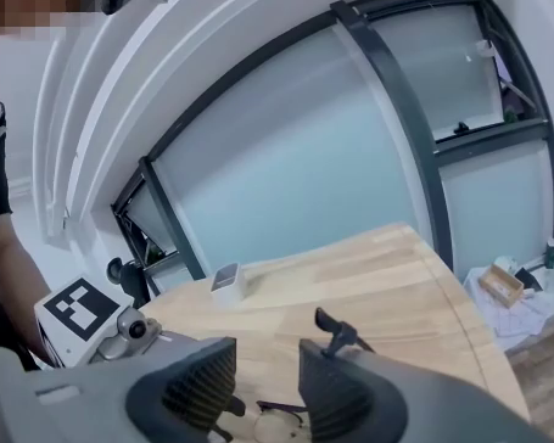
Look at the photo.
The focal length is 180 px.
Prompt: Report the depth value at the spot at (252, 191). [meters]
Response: 1.198 m

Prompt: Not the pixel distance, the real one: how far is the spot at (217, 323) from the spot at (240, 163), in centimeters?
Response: 99.5 cm

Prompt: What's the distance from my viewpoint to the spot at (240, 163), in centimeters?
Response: 117.9 cm

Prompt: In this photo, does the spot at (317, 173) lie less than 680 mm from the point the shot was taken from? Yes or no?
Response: No

